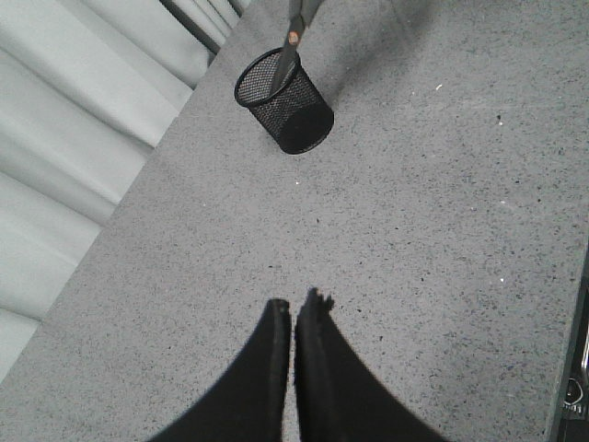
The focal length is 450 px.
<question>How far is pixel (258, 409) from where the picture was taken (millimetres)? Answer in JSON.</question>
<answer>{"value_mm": 67}</answer>
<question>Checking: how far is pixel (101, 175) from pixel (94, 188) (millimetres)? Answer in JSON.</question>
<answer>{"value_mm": 23}</answer>
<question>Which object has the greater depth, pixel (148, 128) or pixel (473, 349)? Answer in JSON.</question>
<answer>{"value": "pixel (148, 128)"}</answer>
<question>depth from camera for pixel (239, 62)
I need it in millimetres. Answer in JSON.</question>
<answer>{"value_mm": 772}</answer>
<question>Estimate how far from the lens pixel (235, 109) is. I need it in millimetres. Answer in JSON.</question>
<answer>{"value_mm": 701}</answer>
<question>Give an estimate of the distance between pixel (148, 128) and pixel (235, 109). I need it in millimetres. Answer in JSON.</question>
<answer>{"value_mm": 161}</answer>
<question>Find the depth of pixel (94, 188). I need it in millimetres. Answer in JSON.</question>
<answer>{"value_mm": 696}</answer>
